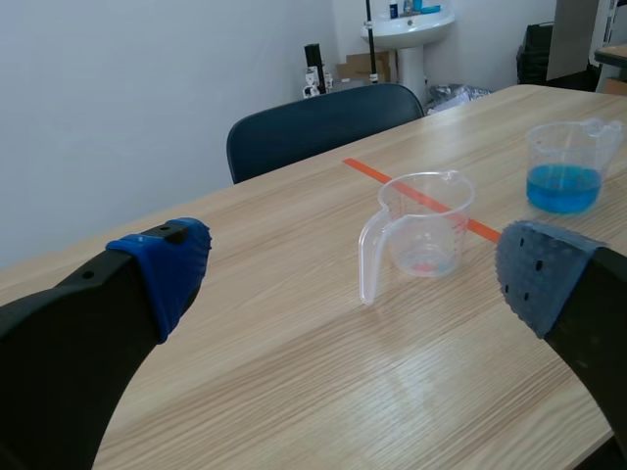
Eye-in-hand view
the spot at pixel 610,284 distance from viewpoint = 7.5 cm.
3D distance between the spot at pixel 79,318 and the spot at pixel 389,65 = 290.4 cm.
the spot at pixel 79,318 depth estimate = 7.3 cm.
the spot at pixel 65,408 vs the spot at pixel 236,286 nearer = The spot at pixel 65,408.
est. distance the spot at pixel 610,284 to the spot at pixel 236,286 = 41.0 cm.
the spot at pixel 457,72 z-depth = 257.2 cm.
